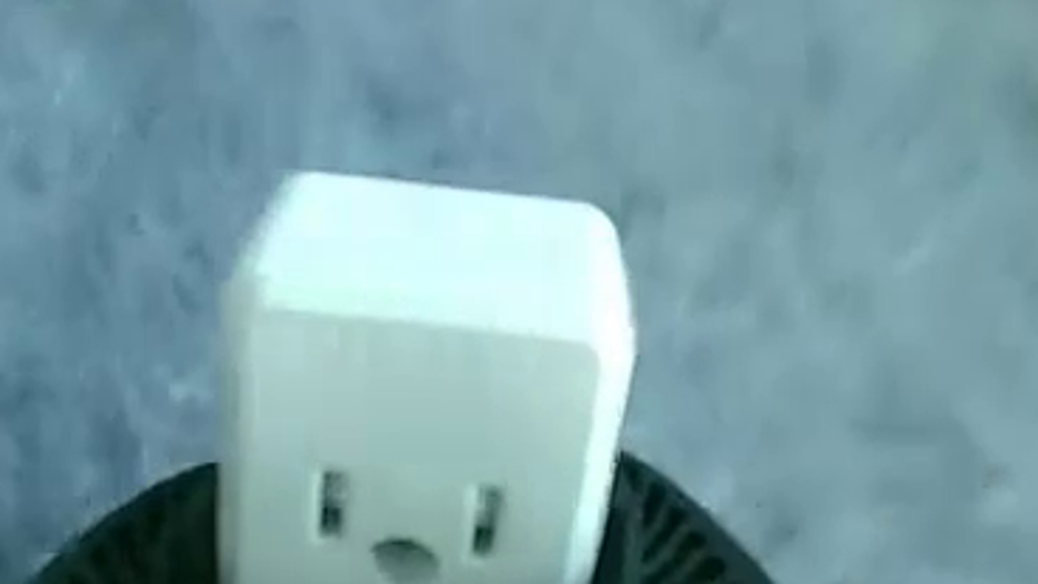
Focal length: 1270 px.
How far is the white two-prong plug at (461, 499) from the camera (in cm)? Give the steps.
Real span ≈ 3.2 cm
Edge pixels: (222, 471), (606, 516)
Span in pixels = √((606 - 222)² + (516 - 471)²) = 387 px
Depth = focal length × real span / span in pixels = 1270 × 3.2 / 387 = 10.5 cm
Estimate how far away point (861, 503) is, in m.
0.176
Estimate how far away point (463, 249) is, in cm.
10.4
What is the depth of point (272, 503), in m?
0.105
